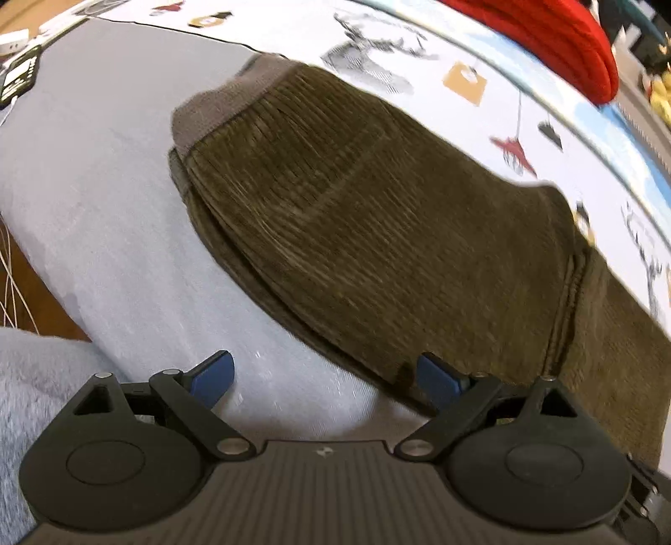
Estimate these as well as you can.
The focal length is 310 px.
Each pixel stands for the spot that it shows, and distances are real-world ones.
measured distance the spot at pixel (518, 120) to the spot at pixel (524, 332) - 34.8 centimeters
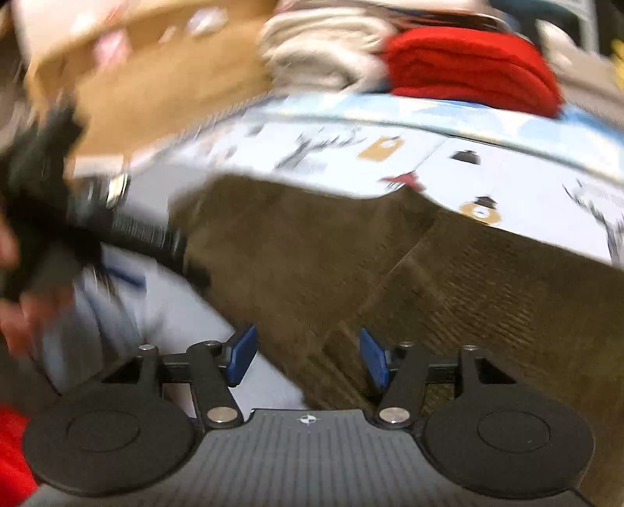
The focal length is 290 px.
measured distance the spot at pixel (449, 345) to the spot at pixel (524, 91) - 80.0 centimeters
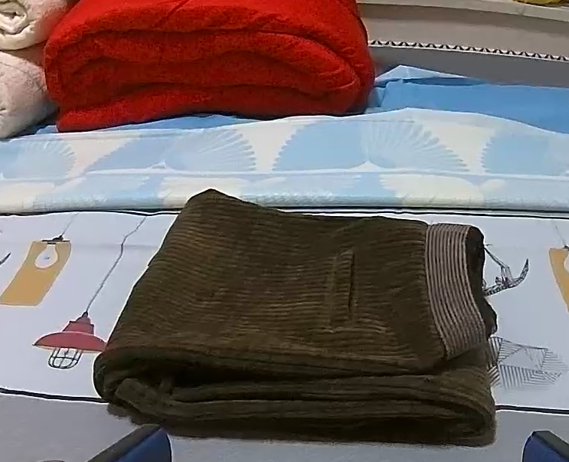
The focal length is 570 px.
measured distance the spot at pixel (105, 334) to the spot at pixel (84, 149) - 49.1 centimeters
